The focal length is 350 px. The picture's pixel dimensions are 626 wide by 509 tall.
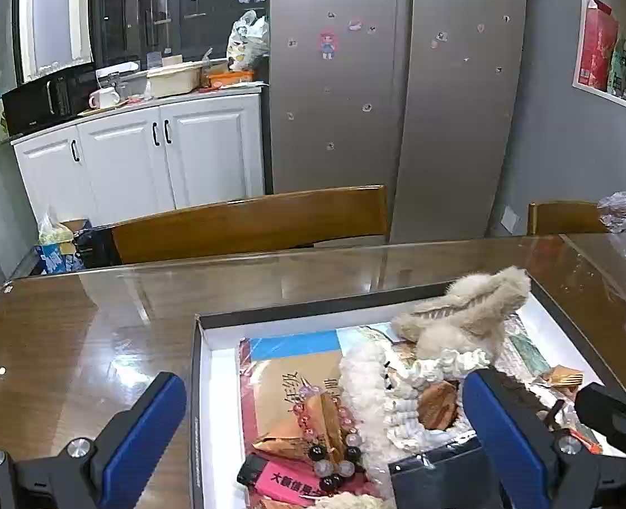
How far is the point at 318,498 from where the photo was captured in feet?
0.528

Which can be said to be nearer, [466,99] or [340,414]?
[340,414]

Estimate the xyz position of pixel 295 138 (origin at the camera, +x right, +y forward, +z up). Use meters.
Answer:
(-0.061, 1.089, 0.384)

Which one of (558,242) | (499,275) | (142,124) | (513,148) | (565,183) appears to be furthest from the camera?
(142,124)

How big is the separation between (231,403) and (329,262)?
7.85 inches

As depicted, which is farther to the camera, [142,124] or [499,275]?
[142,124]

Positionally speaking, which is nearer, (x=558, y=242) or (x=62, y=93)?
(x=558, y=242)

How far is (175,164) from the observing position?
1.469m

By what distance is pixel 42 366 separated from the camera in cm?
24.8

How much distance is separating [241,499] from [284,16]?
1101 mm

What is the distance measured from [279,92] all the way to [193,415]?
3.318ft

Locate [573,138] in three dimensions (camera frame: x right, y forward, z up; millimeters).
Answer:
(872, 869, 410)

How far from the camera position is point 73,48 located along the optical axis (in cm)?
129.3

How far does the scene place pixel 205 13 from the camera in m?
1.476

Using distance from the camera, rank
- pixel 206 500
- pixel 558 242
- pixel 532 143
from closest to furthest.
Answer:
pixel 206 500, pixel 558 242, pixel 532 143

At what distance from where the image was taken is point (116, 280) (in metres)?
0.360

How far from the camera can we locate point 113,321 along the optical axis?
305 millimetres

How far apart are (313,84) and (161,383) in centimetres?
106.5

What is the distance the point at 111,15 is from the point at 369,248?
206.6cm

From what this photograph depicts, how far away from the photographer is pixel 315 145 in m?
1.110

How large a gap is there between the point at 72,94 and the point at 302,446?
69.93 inches

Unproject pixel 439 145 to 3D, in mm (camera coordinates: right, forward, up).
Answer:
(454, 1141, 398)

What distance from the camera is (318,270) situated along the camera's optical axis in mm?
372
